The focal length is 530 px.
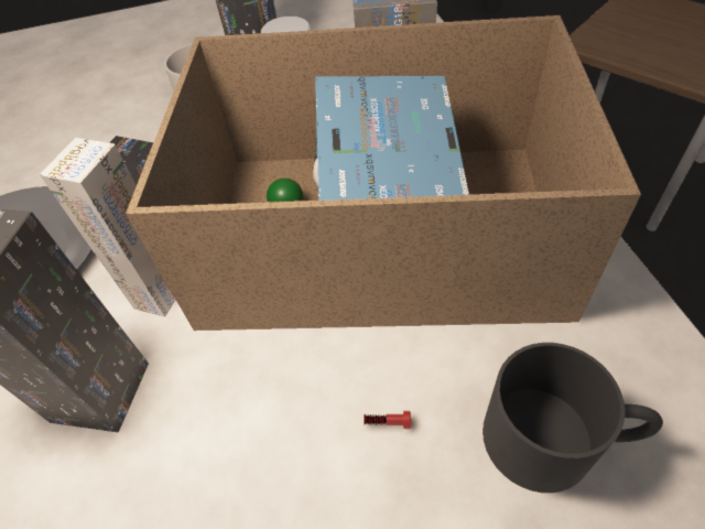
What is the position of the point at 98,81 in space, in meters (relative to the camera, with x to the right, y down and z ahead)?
(-0.403, -0.291, 0.849)

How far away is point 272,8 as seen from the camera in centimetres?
71.4

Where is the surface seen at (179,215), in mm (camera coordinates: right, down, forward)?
(-132, -37, 408)

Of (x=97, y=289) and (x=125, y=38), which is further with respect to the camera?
(x=125, y=38)

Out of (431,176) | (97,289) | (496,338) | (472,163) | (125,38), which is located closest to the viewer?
(431,176)

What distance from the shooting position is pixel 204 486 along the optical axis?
17.44 inches

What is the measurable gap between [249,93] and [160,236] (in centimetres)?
25.8

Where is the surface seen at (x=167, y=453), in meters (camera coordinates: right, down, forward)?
(-0.160, 0.164, 0.463)

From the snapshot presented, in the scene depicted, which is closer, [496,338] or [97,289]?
[496,338]

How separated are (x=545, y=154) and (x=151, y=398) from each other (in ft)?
1.559

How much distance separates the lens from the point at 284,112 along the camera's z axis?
0.634 m

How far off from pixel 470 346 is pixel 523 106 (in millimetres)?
299

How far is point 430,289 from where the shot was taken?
47.6 cm

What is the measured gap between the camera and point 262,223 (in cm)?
41.3

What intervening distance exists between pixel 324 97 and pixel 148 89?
434 millimetres

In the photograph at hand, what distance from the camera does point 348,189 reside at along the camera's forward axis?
0.461 metres

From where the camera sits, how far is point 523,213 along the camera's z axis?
39.9 centimetres

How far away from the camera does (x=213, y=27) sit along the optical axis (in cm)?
93.2

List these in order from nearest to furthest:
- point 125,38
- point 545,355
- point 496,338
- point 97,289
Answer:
point 545,355 → point 496,338 → point 97,289 → point 125,38

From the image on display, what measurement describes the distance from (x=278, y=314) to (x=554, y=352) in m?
0.250

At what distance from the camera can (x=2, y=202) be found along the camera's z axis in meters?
0.656

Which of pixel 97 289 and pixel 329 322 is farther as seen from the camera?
pixel 97 289

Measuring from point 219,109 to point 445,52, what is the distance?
265mm
